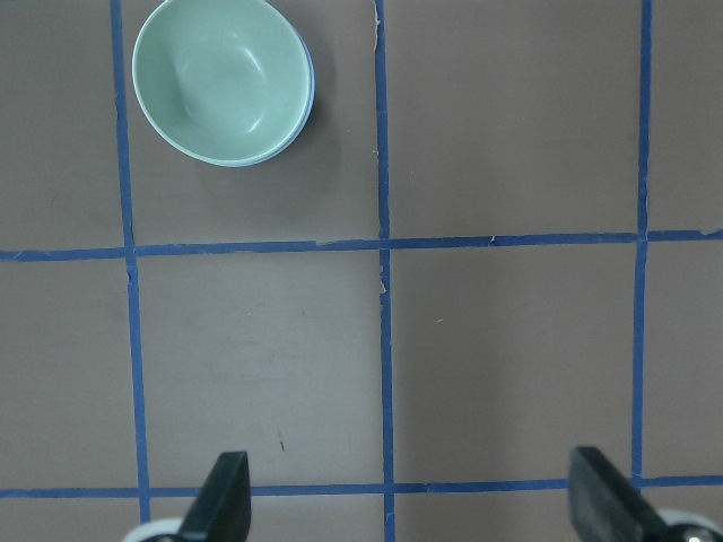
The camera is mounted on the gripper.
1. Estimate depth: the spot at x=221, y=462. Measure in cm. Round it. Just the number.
14
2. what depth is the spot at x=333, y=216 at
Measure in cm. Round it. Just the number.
49
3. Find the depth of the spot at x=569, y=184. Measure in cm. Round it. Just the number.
48
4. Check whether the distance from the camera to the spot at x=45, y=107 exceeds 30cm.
Yep
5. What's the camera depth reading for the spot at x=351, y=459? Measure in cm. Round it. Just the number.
51
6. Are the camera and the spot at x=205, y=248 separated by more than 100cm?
Nope
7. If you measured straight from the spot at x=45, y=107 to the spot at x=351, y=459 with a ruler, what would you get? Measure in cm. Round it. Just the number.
44
